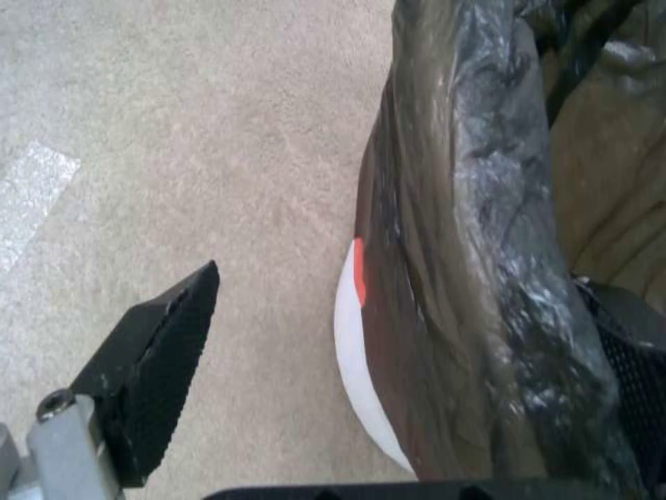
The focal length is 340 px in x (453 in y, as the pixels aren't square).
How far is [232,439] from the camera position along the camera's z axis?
25.7cm

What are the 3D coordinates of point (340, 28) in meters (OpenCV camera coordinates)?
(0.009, -0.200, 0.396)

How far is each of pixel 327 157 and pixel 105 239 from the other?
20.2 centimetres

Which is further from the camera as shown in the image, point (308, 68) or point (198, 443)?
point (308, 68)

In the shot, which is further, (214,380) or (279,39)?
(279,39)

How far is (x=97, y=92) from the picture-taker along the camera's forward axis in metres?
0.305

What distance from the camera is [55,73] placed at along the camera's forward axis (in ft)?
0.989

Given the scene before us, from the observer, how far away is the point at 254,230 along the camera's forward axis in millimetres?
305

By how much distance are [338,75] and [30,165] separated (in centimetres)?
29.0

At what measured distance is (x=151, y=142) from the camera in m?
0.304

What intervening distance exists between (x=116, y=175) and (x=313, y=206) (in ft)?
0.565

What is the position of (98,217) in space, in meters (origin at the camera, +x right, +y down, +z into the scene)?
(-0.192, -0.024, 0.277)

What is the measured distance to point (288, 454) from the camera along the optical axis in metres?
0.262

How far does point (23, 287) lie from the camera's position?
0.825ft

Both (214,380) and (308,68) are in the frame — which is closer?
(214,380)

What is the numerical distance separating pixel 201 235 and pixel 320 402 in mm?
147

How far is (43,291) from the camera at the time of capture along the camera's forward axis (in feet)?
0.832

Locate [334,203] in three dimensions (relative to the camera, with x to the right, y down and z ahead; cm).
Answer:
(0.2, -3.9, 33.0)

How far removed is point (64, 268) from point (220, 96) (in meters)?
0.174

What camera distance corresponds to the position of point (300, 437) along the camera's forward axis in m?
0.268

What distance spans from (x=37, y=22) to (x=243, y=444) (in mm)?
344
